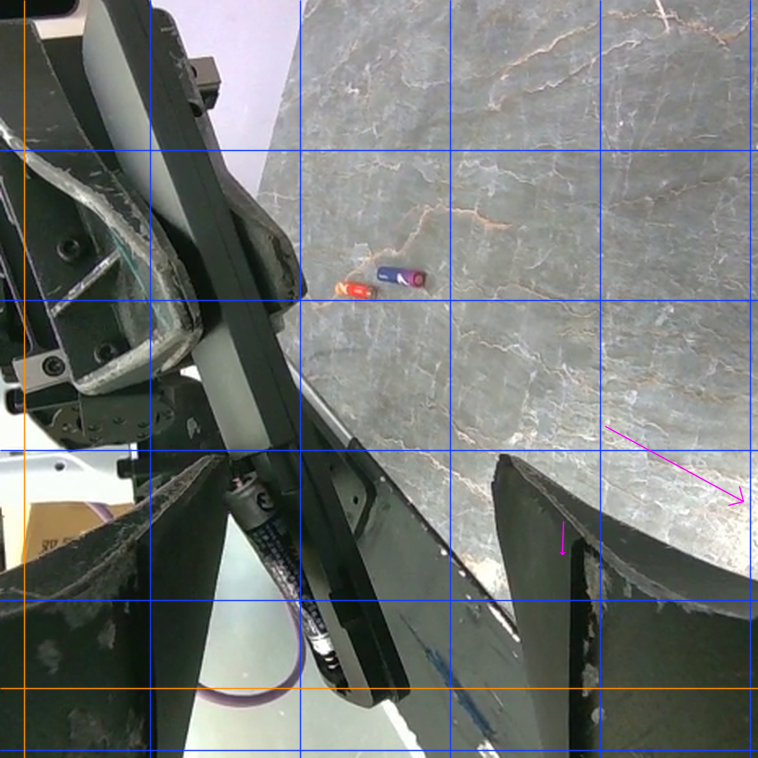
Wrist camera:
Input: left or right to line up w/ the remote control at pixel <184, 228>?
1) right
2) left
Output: 2) left
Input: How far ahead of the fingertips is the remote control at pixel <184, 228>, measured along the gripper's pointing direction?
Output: 2.0 cm
